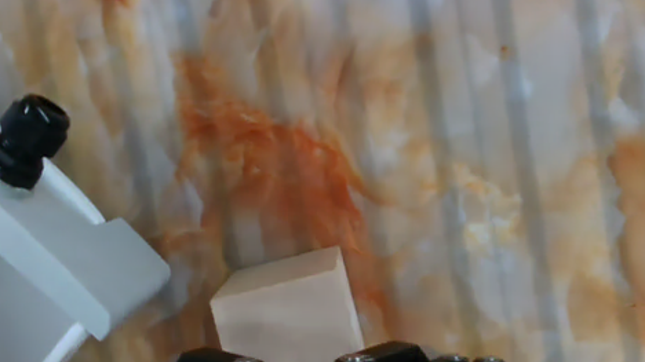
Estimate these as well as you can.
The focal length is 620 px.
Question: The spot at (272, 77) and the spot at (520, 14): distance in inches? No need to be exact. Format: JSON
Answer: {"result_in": 5}

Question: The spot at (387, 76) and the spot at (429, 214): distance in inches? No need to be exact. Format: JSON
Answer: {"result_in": 3}

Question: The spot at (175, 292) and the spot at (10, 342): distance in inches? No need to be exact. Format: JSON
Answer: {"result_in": 4}

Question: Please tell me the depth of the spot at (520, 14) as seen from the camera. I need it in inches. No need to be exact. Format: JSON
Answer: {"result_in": 13}

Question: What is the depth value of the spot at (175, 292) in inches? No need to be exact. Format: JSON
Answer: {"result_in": 13}

